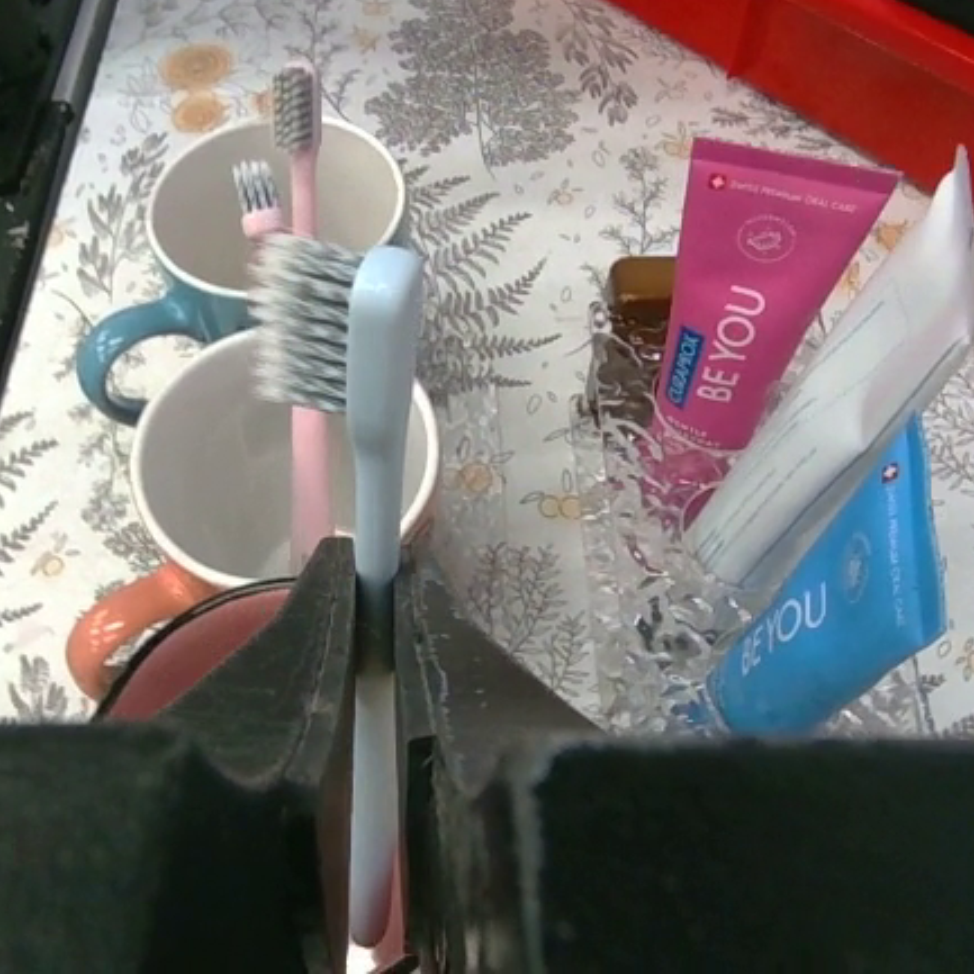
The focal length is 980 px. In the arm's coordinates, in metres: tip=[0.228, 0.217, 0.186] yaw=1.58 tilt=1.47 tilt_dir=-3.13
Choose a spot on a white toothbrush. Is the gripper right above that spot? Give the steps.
White toothbrush: at (370, 289)
Going straight down, the gripper lands at: (377, 565)
Gap right in the picture ≈ 0.003 m
Gap up in the picture ≈ 0.003 m
Picture right, in the arm's axes = (cos(yaw), sin(yaw)) = (cos(1.58), sin(1.58)) = (-0.009, 1.000)
Picture up, in the arm's axes = (-sin(yaw), cos(yaw)) = (-1.000, -0.009)
Move = gap right * picture right + gap up * picture up = 0.003 * (-0.009, 1.000) + 0.003 * (-1.000, -0.009) = (-0.003, 0.003) m
Goal = tip + move = (0.228, 0.217) + (-0.003, 0.003) = (0.225, 0.220) m
Distance to move = sqrt((-0.003)^2 + 0.003^2) = 0.004 m
Lined up (within 0.02 m)? 0.004 < 0.02, so yes
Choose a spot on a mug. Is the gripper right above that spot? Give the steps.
Mug: at (192, 219)
Going straight down, the gripper lands at: (377, 565)
Gap right in the picture ≈ -0.068 m
Gap up in the picture ≈ 0.177 m
Picture right, in the arm's axes = (cos(yaw), sin(yaw)) = (cos(1.58), sin(1.58)) = (-0.009, 1.000)
Picture up, in the arm's axes = (-sin(yaw), cos(yaw)) = (-1.000, -0.009)
Move = gap right * picture right + gap up * picture up = -0.068 * (-0.009, 1.000) + 0.177 * (-1.000, -0.009) = (-0.176, -0.070) m
Goal = tip + move = (0.228, 0.217) + (-0.176, -0.070) = (0.052, 0.147) m
Distance to move = sqrt((-0.176)^2 + (-0.070)^2) = 0.189 m
Lined up (within 0.02 m)? 0.189 >= 0.02, so no
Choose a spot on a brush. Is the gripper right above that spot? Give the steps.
Brush: at (298, 86)
Going straight down, the gripper lands at: (377, 565)
Gap right in the picture ≈ -0.020 m
Gap up in the picture ≈ 0.133 m
Picture right, in the arm's axes = (cos(yaw), sin(yaw)) = (cos(1.58), sin(1.58)) = (-0.009, 1.000)
Picture up, in the arm's axes = (-sin(yaw), cos(yaw)) = (-1.000, -0.009)
Move = gap right * picture right + gap up * picture up = -0.020 * (-0.009, 1.000) + 0.133 * (-1.000, -0.009) = (-0.133, -0.021) m
Goal = tip + move = (0.228, 0.217) + (-0.133, -0.021) = (0.095, 0.196) m
Distance to move = sqrt((-0.133)^2 + (-0.021)^2) = 0.135 m
Lined up (within 0.02 m)? 0.135 >= 0.02, so no
